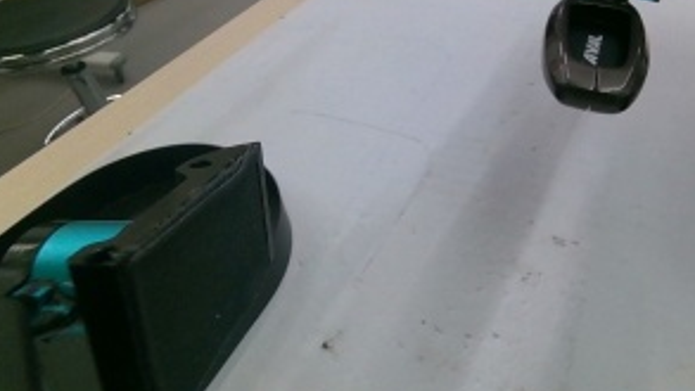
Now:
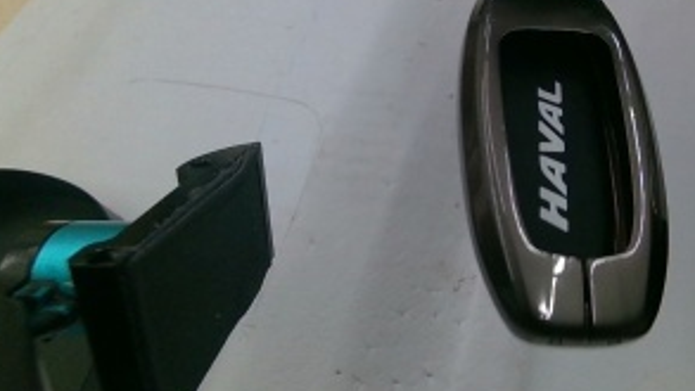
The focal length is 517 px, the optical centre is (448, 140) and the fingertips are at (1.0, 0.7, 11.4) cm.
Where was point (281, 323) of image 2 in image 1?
[382, 282]
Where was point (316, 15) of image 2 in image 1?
[435, 84]
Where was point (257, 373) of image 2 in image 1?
[360, 312]
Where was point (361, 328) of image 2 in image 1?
[445, 295]
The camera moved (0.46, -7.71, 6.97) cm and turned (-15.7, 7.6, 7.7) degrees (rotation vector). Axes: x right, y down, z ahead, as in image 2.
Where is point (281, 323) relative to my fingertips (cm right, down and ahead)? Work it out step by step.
Same point in image 1: (382, 282)
Lens distortion: small
Without the rotation = (382, 282) rotated by (15.7, -7.6, -7.7) degrees = (325, 151)
Parallax in y = 151 − 323 = -172 px
Pixels from centre = 151 − 140 = 11 px
Depth = (focal length × move down − pixels from centre × move ahead) / parallax = (517 × (-7.71) − 11 × 6.97) / (-172) = (-3986.07 − 76.67) / (-172) = -4062.74 / (-172) = 23.6 cm
Right of the camera = (x − centre x) × depth / focal length = (281 − 448) × 23.6 / 517 = -7.6 cm
Down from the camera = (y − centre y) × depth / focal length = (323 − 140) × 23.6 / 517 = 8.4 cm
From the fingertips = (right, down, depth) − fingertips = (-7.6, 8.4, 23.6) − (1.0, 0.7, 11.4) = (-8.6, 7.7, 12.2) cm
Would the fingertips close on that exact spot? no
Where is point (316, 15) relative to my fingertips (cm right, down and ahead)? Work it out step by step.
Same point in image 1: (435, 84)
Lens distortion: small
Without the rotation = (435, 84) rotated by (15.7, -7.6, -7.7) degrees = (344, -62)
Parallax in y = -62 − 15 = -77 px
Pixels from centre = -62 − 140 = -202 px
Depth = (focal length × move down − pixels from centre × move ahead) / parallax = (517 × (-7.71) − (-202) × 6.97) / (-77) = (-3986.07 − (-1407.94)) / (-77) = -2578.13 / (-77) = 33.5 cm
Right of the camera = (x − centre x) × depth / focal length = (316 − 448) × 33.5 / 517 = -8.6 cm
Down from the camera = (y − centre y) × depth / focal length = (15 − 140) × 33.5 / 517 = -8.1 cm
From the fingertips = (right, down, depth) − fingertips = (-8.6, -8.1, 33.5) − (1.0, 0.7, 11.4) = (-9.6, -8.8, 22.1) cm
Would the fingertips close on that exact spot? no
